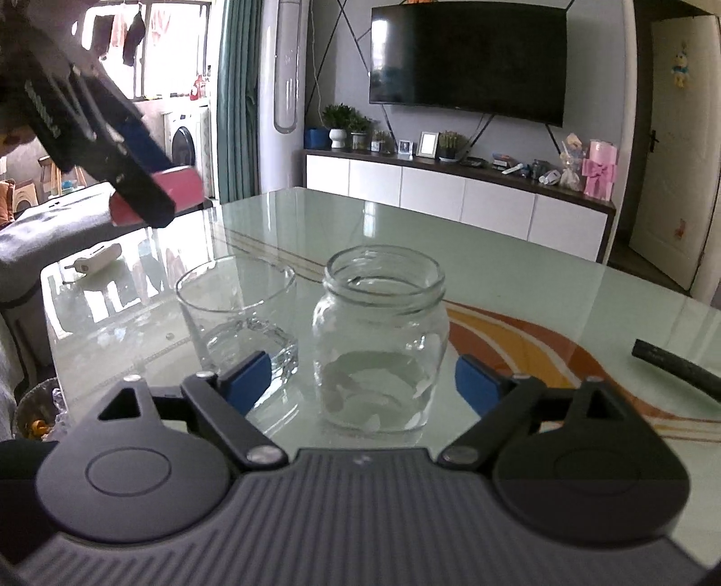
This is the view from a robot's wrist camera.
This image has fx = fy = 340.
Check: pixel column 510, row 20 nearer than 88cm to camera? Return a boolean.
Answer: false
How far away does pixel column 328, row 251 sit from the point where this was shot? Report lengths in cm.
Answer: approximately 48.7cm
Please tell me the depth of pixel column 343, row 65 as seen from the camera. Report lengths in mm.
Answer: approximately 2046mm
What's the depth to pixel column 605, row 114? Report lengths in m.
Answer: approximately 1.116m
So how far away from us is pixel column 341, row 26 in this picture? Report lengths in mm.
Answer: approximately 1919mm
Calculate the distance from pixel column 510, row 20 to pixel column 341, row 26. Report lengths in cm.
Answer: approximately 129.6cm
